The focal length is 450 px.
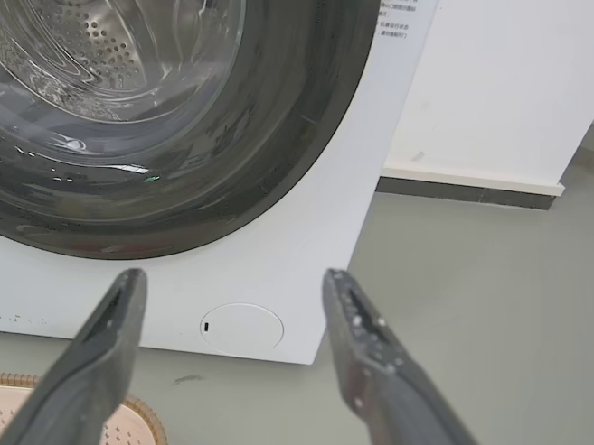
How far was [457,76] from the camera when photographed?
40.72 inches

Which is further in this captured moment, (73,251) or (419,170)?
(419,170)

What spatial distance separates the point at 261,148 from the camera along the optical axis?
40.9cm

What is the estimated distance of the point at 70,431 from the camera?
6.9 cm

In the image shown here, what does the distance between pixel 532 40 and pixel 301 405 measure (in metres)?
0.87

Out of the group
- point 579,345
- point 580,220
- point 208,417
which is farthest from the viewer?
point 580,220

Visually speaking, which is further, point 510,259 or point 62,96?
point 510,259

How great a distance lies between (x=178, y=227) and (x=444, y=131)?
82.6 centimetres

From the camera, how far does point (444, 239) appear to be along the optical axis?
1.06m

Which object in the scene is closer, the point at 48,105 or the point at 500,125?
the point at 48,105

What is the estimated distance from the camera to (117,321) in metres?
0.09

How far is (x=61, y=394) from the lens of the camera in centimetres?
7.3

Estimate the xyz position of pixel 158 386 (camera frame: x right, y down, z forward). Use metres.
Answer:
(-0.198, 0.237, 0.607)

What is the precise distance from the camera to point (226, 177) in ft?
1.39

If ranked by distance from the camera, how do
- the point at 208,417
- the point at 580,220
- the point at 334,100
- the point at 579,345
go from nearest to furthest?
the point at 334,100 → the point at 208,417 → the point at 579,345 → the point at 580,220

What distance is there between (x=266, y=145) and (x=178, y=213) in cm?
11.4

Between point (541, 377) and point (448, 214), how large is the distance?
482mm

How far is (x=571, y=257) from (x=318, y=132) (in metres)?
0.92

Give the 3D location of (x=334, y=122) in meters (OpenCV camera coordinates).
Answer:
(0.030, -0.083, 0.387)

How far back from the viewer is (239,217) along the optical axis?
438 millimetres

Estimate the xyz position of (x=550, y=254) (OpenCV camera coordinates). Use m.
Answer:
(0.559, 0.073, 1.081)

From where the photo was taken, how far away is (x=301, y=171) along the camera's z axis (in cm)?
41.1

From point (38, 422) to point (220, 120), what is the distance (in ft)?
1.20
